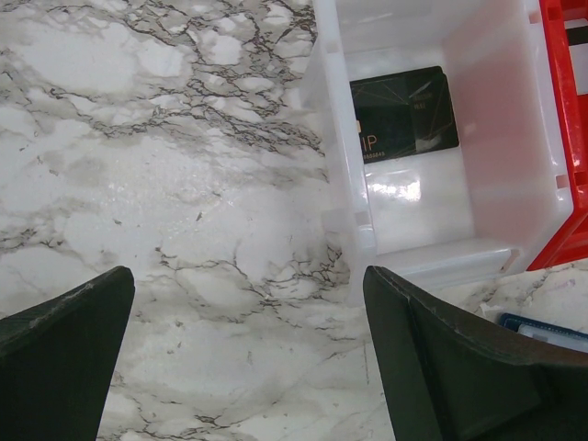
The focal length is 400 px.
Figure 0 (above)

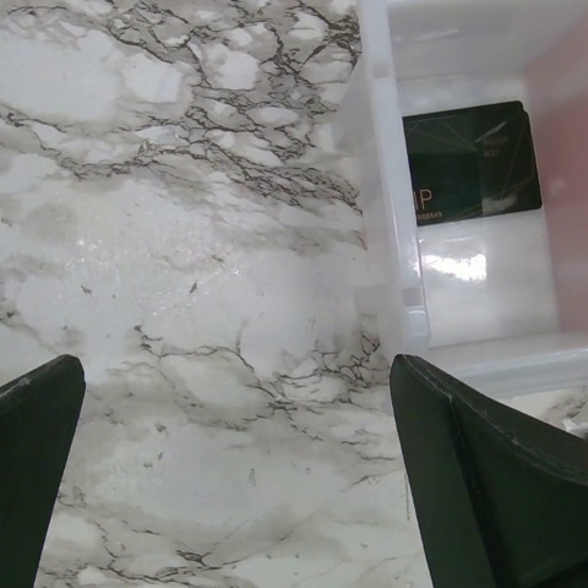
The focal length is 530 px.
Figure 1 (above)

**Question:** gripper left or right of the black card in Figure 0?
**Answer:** Left

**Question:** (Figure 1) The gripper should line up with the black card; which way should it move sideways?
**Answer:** Right

